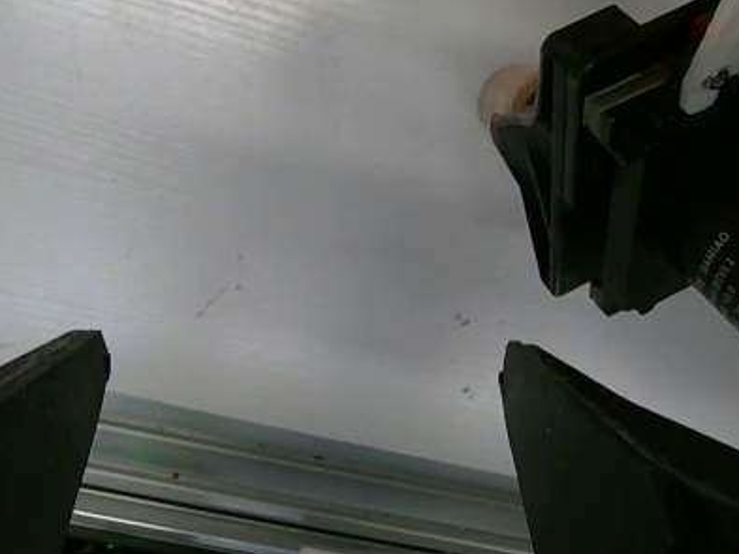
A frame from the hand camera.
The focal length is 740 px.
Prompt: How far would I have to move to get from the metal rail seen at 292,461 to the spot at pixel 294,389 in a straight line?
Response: Approximately 4 cm

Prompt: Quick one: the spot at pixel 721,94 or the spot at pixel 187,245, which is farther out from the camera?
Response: The spot at pixel 187,245

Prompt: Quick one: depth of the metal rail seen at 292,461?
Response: Approximately 41 cm

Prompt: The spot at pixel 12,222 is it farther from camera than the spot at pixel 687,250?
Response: Yes

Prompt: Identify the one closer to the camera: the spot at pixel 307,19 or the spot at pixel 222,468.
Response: The spot at pixel 307,19

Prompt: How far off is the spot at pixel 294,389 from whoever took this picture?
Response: Approximately 39 cm

